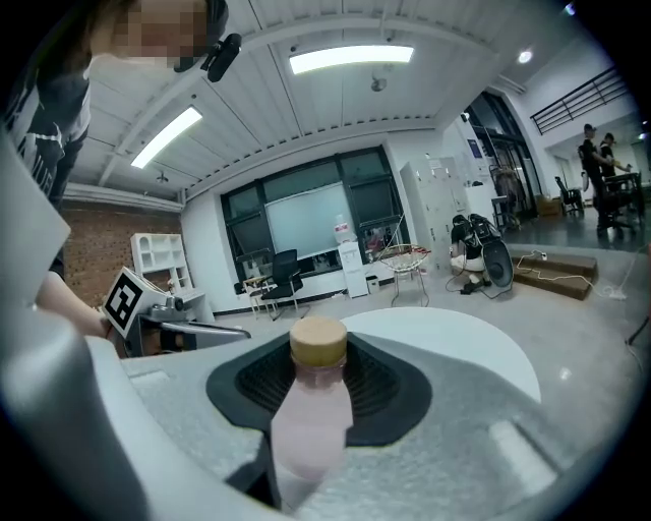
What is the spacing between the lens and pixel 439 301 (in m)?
1.467

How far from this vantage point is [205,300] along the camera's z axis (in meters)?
2.528

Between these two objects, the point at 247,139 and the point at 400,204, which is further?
the point at 400,204

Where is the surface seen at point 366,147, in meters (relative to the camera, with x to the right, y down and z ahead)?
(0.855, -2.168, 2.571)

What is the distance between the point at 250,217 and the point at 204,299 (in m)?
1.892

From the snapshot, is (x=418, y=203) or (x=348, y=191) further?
(x=348, y=191)

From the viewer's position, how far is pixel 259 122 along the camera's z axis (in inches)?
67.12

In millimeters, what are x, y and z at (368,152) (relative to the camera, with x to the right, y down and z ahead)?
(913, -2110, 2652)

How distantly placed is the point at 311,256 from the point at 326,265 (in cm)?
31.4

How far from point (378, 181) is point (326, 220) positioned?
125.3 cm

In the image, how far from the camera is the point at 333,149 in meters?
2.479

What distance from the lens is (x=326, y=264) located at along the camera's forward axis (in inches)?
114.38

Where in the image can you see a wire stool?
[407,261]

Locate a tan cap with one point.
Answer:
(318, 343)

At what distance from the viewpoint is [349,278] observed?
7.409 feet

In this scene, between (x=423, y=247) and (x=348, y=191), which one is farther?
(x=348, y=191)

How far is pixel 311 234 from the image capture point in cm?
290.3

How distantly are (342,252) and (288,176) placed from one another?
1.956 m

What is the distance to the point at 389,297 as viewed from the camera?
1.990 meters
